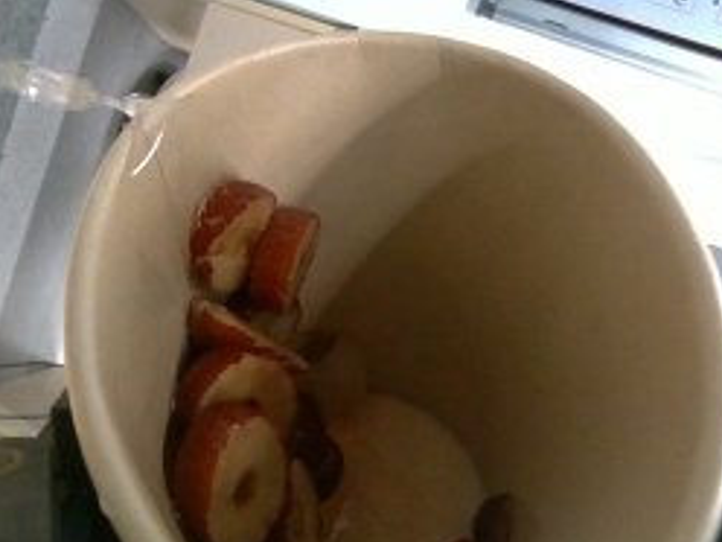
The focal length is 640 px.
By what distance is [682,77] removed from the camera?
4.493 feet

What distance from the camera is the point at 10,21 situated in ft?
4.151

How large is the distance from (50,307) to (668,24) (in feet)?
5.662

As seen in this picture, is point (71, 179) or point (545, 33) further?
point (71, 179)

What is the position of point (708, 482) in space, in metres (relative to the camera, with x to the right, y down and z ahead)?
(0.036, 0.022, 0.068)

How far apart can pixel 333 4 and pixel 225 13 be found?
0.246m

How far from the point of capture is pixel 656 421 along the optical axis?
8.1 centimetres

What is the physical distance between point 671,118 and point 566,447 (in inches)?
59.36

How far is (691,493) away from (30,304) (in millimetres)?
1895

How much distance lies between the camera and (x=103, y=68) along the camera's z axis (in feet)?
5.454

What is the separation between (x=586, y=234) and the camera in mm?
98

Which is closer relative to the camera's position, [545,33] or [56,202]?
[545,33]

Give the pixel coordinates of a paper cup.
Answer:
(406, 345)

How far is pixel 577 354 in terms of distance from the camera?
0.099m

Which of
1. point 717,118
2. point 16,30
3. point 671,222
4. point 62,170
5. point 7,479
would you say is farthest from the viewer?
point 62,170

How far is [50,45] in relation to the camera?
1.414m

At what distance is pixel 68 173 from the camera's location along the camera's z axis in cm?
167.3

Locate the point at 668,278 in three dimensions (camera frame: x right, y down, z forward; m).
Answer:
(0.039, 0.001, 0.085)
